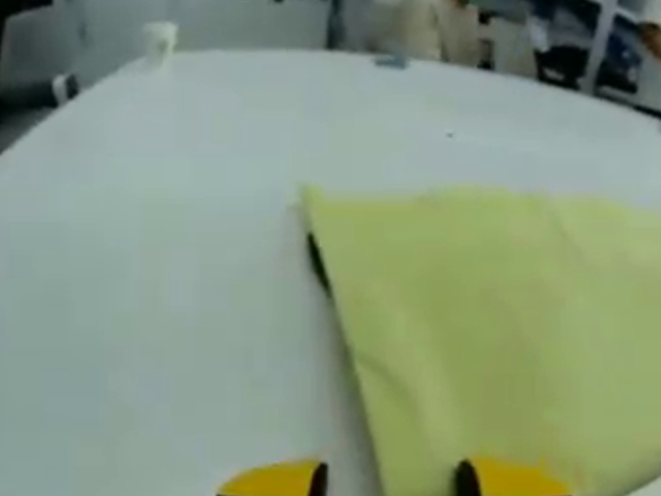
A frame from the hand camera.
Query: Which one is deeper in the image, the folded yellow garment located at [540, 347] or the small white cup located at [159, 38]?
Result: The small white cup.
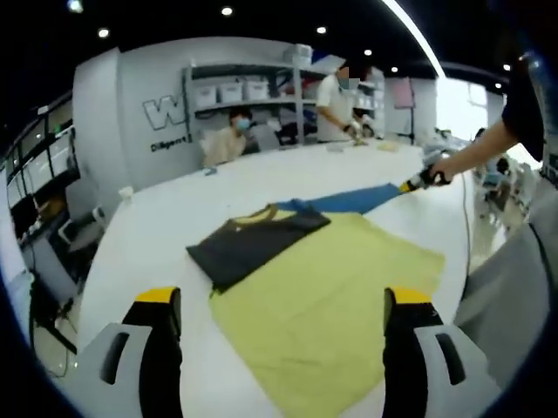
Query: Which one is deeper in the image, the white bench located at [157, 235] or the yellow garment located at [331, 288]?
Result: The white bench.
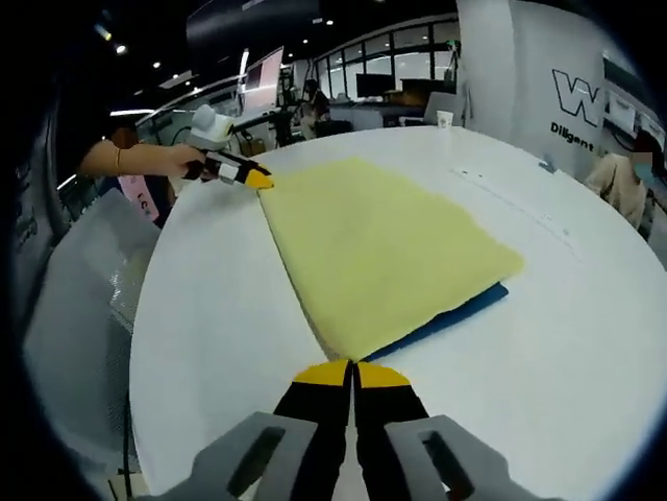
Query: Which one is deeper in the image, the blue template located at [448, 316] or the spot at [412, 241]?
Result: The spot at [412, 241].
